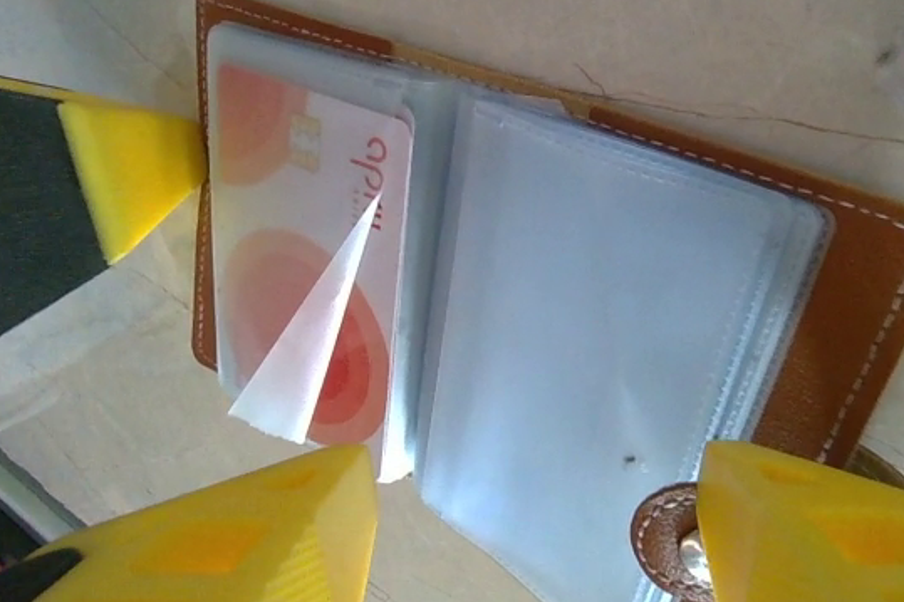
**Question:** To move the card holder at (x=633, y=311) farther from the frame's centre, would a right or left pan of the camera help?
**Answer:** left

**Question:** Which image direction, left or right, takes a centred tool toward the card holder at (x=633, y=311)?
**Answer:** right

